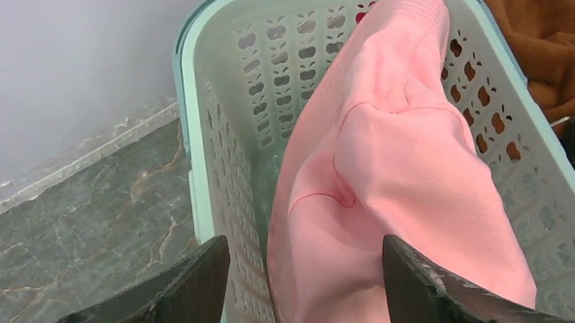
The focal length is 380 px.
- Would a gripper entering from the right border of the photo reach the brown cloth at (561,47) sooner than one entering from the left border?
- yes
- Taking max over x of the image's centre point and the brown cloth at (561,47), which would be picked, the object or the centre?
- the object
